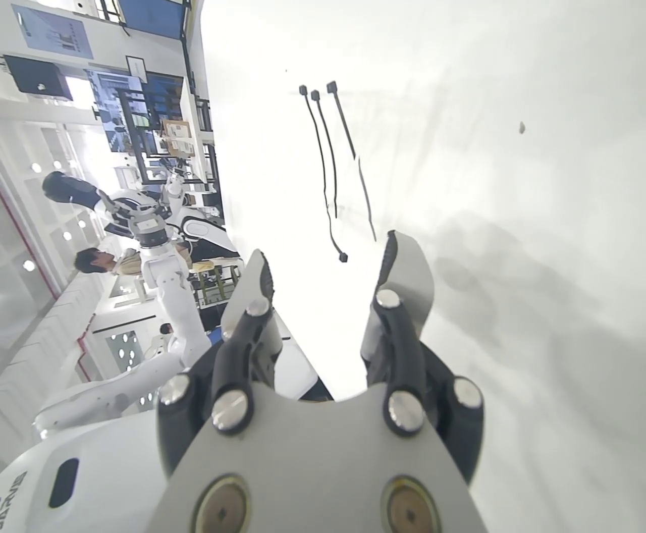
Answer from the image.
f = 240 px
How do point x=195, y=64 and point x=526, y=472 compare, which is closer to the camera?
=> point x=526, y=472
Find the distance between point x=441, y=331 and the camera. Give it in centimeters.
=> 14.2 centimetres
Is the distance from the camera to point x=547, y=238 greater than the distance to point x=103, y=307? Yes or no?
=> no
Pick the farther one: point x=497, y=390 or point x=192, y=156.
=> point x=192, y=156
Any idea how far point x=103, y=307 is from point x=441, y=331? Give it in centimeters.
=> 673.7 centimetres
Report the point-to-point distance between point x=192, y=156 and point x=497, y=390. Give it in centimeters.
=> 204.3 centimetres
